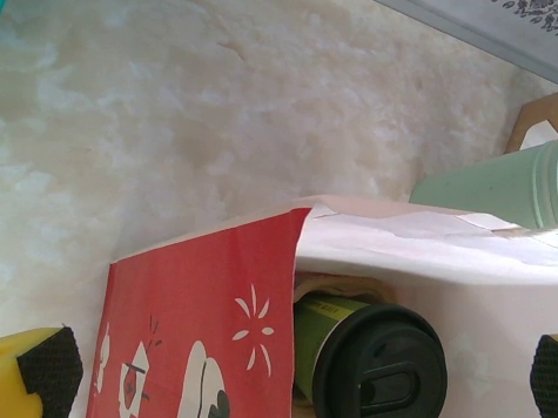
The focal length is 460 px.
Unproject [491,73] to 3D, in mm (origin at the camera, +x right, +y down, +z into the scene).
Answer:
(279, -178, 583)

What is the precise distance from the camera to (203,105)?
1.232ft

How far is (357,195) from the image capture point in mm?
438

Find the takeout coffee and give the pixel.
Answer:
[371,371]

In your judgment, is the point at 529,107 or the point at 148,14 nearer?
the point at 148,14

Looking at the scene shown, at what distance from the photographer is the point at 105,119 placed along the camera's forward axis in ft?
1.102

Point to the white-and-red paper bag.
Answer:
[187,346]

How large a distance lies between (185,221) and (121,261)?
0.073 m

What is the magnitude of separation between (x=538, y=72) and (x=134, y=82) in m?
0.593

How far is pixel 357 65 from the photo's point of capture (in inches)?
18.36

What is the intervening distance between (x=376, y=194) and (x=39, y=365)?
0.392m

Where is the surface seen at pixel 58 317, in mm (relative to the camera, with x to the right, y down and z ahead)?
(-140, 69, 303)

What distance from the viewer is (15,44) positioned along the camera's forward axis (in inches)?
12.39

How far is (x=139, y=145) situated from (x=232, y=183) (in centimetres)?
7.8

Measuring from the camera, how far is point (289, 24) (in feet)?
1.418

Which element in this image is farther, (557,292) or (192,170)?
(192,170)

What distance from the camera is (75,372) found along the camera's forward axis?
0.099 m

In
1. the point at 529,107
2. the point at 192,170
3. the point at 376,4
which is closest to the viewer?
the point at 192,170

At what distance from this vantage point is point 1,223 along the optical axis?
0.971ft
